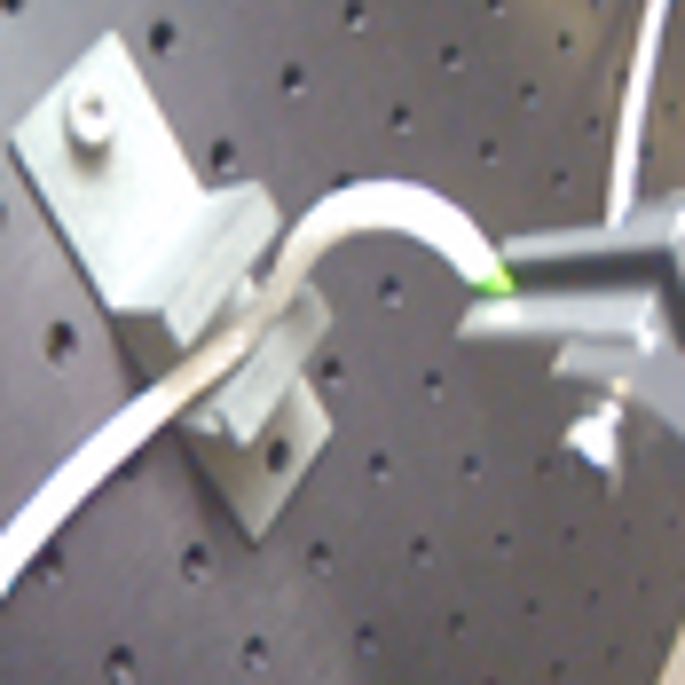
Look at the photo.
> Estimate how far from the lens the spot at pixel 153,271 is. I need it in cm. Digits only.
16.2
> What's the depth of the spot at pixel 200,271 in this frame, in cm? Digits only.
15.0
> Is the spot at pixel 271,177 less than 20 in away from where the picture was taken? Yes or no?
yes
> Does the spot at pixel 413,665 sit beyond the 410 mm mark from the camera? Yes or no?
no
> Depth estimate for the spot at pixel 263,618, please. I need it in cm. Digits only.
19.4
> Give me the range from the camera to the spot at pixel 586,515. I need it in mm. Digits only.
273
